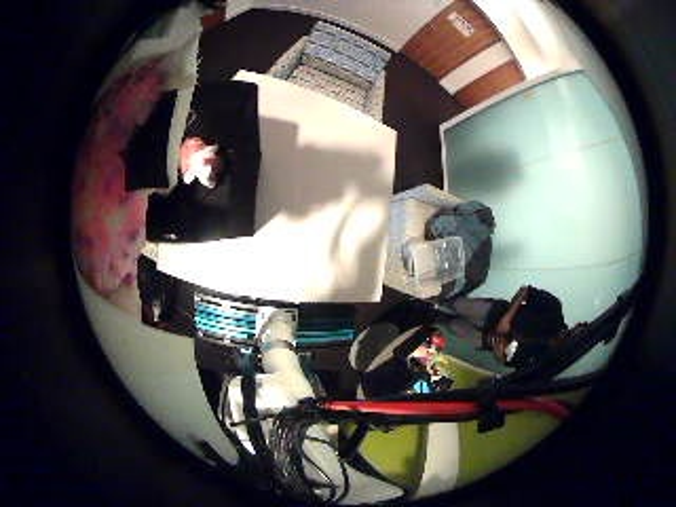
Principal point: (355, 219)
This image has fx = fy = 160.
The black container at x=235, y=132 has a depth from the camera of 0.321m.
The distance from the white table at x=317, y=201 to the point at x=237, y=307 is 0.454m.
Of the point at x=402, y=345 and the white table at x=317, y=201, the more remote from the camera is the point at x=402, y=345.
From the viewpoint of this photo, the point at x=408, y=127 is 2.100m away.
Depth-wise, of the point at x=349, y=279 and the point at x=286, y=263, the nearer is the point at x=286, y=263.
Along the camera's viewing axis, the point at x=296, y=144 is 0.511m out.
